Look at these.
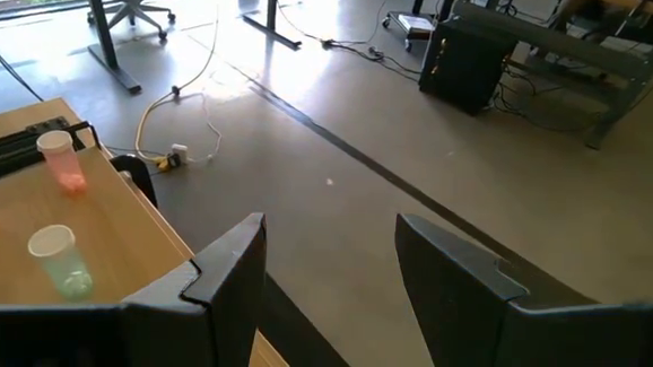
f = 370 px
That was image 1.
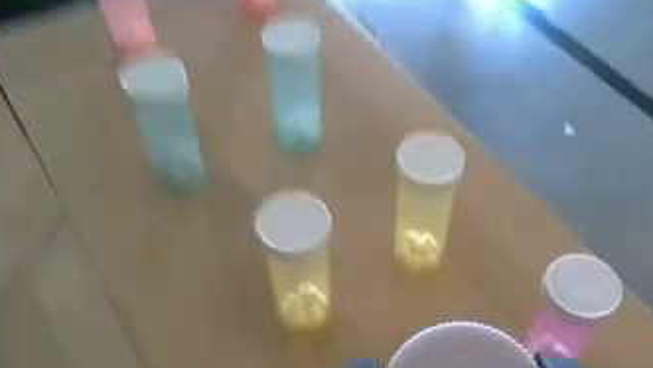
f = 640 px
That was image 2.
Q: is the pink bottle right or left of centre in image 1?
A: Left
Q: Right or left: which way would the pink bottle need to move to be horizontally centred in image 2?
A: Left
